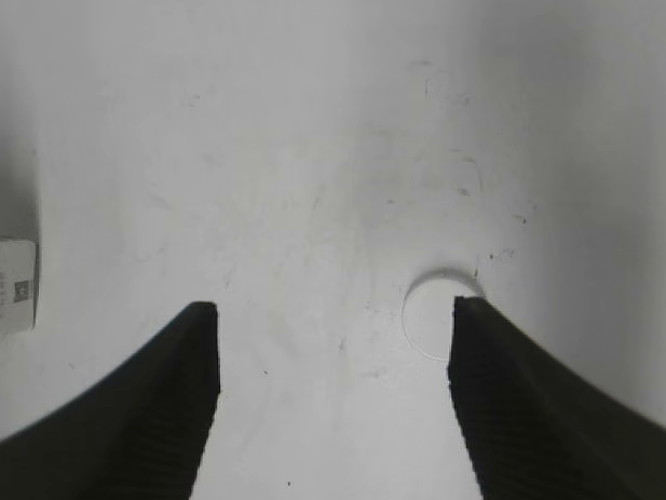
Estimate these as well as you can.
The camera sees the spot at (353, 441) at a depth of 272 mm.
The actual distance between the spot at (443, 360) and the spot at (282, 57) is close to 165 mm.
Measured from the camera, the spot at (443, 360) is 252 mm away.
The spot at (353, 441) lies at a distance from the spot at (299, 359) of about 49 mm.
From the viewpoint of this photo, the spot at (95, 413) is 78 mm away.
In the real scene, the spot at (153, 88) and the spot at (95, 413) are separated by 232 mm, point to point.
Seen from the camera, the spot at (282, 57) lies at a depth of 256 mm.
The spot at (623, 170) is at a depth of 227 mm.
